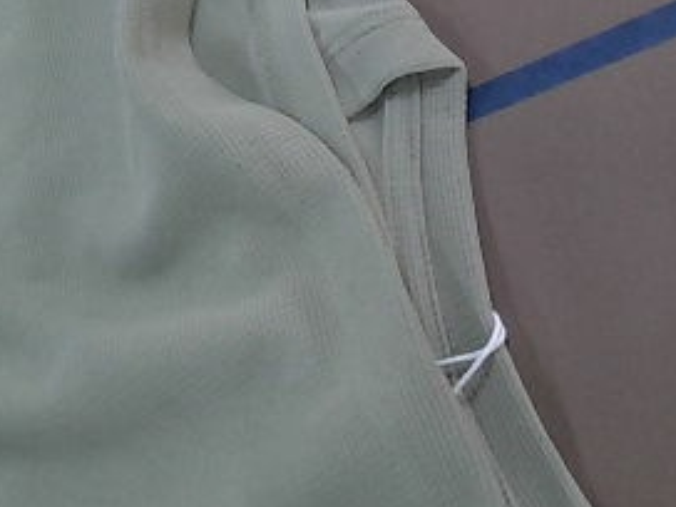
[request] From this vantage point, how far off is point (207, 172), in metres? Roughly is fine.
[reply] 0.35 metres.
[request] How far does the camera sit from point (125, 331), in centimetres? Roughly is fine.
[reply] 35 centimetres.
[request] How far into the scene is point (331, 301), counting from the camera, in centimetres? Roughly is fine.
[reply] 32 centimetres.
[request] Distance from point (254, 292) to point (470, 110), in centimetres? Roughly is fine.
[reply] 8 centimetres.
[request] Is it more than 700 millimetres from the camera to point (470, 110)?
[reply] No.
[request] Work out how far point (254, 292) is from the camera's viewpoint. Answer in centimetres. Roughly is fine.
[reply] 33 centimetres.
